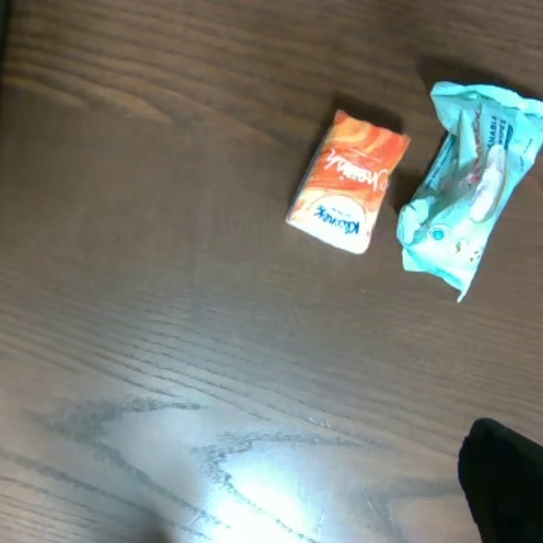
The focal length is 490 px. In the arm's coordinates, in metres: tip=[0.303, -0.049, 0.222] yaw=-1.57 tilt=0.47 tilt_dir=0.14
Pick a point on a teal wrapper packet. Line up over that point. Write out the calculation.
Teal wrapper packet: pixel (500, 125)
Where the gripper would land: (247, 325)
Gap right in the picture ≈ 0.141 m
Gap up in the picture ≈ 0.118 m
Picture right, in the arm's axes = (cos(yaw), sin(yaw)) = (cos(-1.57), sin(-1.57)) = (0.001, -1.000)
Picture up, in the arm's axes = (-sin(yaw), cos(yaw)) = (1.000, 0.001)
Move = gap right · picture right + gap up · picture up = 0.141 · (0.001, -1.000) + 0.118 · (1.000, 0.001) = (0.118, -0.141) m
Goal = tip + move = (0.303, -0.049) + (0.118, -0.141) = (0.421, -0.190) m
Length of the move = √(0.118² + (-0.141)²) = 0.184 m
Lined up already (within 0.02 m)? 0.184 ≥ 0.02, so no
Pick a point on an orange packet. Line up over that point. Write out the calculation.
Orange packet: pixel (335, 208)
Where the gripper would land: (247, 325)
Gap right in the picture ≈ 0.052 m
Gap up in the picture ≈ 0.073 m
Picture right, in the arm's axes = (cos(yaw), sin(yaw)) = (cos(-1.57), sin(-1.57)) = (0.001, -1.000)
Picture up, in the arm's axes = (-sin(yaw), cos(yaw)) = (1.000, 0.001)
Move = gap right · picture right + gap up · picture up = 0.052 · (0.001, -1.000) + 0.073 · (1.000, 0.001) = (0.073, -0.052) m
Goal = tip + move = (0.303, -0.049) + (0.073, -0.052) = (0.376, -0.101) m
Length of the move = √(0.073² + (-0.052)²) = 0.090 m
Lined up already (within 0.02 m)? 0.090 ≥ 0.02, so no
